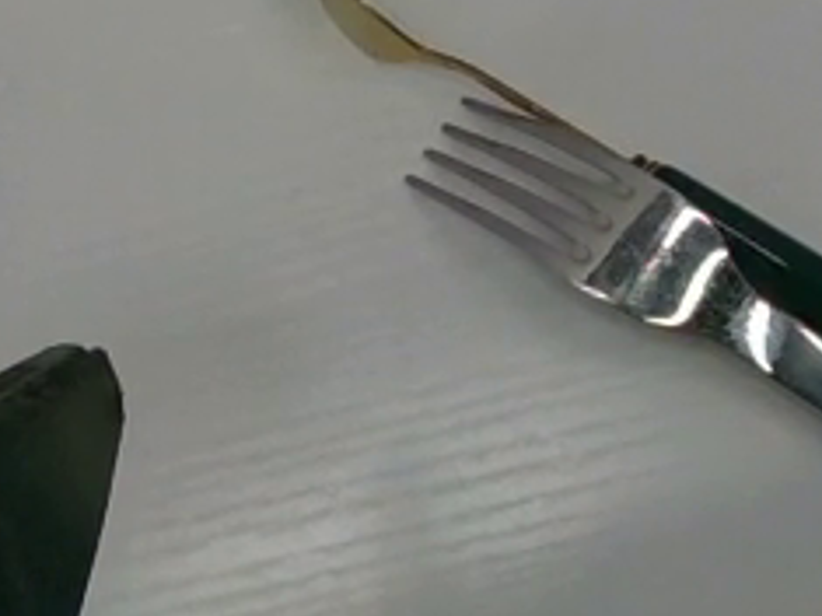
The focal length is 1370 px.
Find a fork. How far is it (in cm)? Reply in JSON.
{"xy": [589, 218], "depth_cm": 26.5}
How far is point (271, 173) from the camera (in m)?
0.271
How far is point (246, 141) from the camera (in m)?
0.273
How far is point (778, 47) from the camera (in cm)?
27.2
